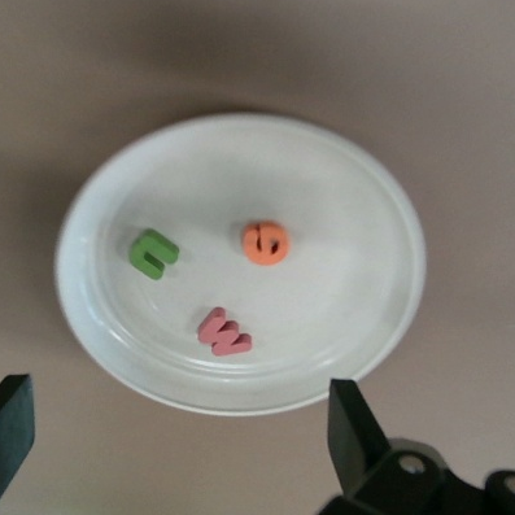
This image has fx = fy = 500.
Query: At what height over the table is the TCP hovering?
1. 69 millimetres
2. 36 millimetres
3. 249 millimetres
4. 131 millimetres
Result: 4
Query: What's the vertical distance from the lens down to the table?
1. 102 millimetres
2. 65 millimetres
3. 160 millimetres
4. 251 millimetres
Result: 4
